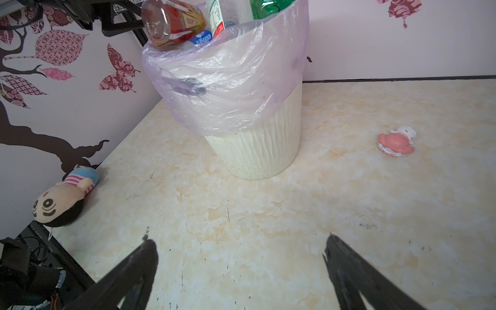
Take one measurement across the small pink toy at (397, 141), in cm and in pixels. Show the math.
True span ≈ 5.7 cm
Opposite edges: (393, 129), (402, 156)
Span in pixels = √((402 − 393)² + (156 − 129)²) = 28 px
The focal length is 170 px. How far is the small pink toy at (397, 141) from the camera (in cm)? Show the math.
Depth = focal length × true span ÷ span in pixels = 170 × 5.7 ÷ 28 = 34.6 cm
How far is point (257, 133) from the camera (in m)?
0.30
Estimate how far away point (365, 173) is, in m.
0.36
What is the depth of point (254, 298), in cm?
29.2
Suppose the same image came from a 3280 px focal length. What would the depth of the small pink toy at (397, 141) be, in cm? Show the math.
Depth = focal length × true span ÷ span in pixels = 3280 × 5.7 ÷ 28 = 667.7 cm
